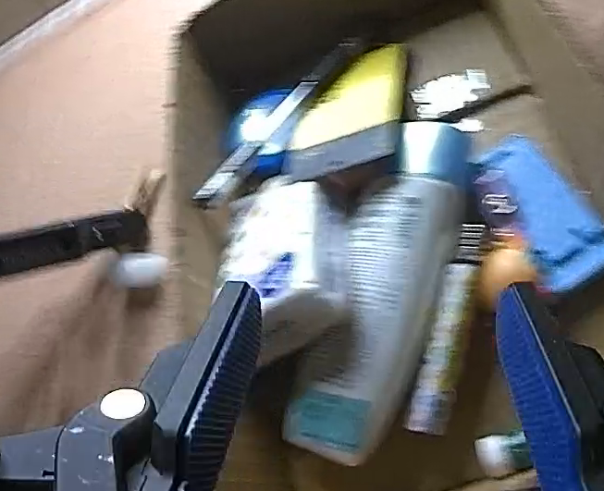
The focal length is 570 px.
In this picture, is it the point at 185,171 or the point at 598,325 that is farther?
the point at 185,171

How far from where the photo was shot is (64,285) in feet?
1.137

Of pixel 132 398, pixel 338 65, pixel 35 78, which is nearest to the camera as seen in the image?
pixel 132 398

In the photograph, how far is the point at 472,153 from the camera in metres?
0.231

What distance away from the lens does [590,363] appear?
8.6 centimetres

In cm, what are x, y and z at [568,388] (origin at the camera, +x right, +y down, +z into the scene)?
(4.0, 2.4, 8.1)

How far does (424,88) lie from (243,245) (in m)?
0.122

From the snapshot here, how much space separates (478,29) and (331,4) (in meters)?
0.082

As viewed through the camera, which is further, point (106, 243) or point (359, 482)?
point (106, 243)

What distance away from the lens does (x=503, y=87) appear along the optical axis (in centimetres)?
25.4

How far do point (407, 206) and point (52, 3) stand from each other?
19.55 inches

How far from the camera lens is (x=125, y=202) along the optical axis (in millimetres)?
348

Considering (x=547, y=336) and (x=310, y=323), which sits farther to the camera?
(x=310, y=323)

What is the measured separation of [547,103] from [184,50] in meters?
0.187

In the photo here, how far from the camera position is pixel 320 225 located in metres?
0.223

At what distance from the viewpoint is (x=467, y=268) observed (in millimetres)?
206

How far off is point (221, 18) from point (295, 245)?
0.501 ft

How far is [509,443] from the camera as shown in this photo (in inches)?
7.20

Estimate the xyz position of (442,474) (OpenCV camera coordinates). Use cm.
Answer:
(5.1, 9.0, 20.4)

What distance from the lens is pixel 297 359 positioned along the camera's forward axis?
0.232 metres

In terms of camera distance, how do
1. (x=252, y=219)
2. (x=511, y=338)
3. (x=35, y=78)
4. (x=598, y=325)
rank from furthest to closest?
(x=35, y=78) > (x=252, y=219) > (x=598, y=325) > (x=511, y=338)

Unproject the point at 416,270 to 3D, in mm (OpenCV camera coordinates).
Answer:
(42, 10, 210)

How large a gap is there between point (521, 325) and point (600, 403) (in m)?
0.028
